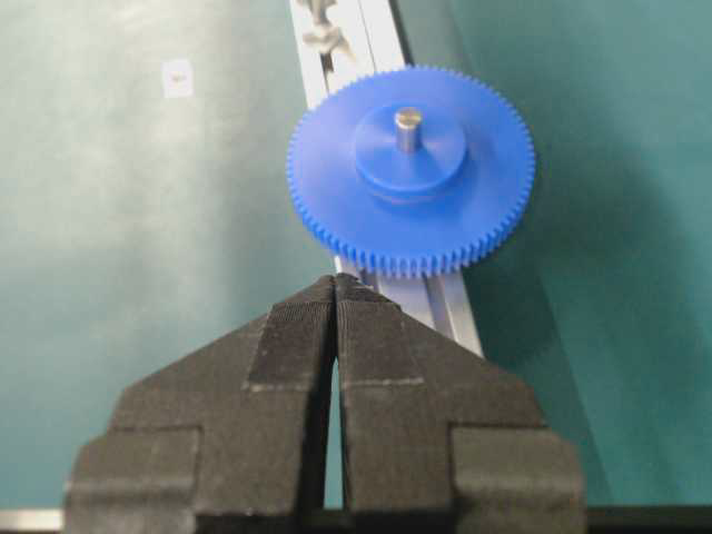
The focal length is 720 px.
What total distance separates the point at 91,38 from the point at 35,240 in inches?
6.23

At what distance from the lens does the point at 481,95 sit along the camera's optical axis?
359 millimetres

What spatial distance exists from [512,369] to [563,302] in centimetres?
4.6

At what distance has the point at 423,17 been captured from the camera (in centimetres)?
46.4

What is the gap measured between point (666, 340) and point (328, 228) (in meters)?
0.172

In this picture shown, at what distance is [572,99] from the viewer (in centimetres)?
42.3

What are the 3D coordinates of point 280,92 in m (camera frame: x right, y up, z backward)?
(-0.043, 0.114, -0.445)

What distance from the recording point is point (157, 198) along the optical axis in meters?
0.415

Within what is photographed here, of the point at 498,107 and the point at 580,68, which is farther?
the point at 580,68

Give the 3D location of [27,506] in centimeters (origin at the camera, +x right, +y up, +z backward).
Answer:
(-15.1, -10.6, -33.5)

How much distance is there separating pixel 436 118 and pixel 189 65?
0.198 metres

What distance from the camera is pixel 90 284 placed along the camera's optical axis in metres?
0.391

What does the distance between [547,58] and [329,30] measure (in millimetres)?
134

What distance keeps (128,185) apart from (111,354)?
0.106 meters

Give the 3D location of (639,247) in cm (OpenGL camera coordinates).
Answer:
(14.8, 1.6, -37.3)

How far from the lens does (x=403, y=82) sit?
36.9 centimetres

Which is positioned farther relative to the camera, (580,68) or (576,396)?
(580,68)

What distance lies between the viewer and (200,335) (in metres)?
0.371

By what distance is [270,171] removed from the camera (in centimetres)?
41.7

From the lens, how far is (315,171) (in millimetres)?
343
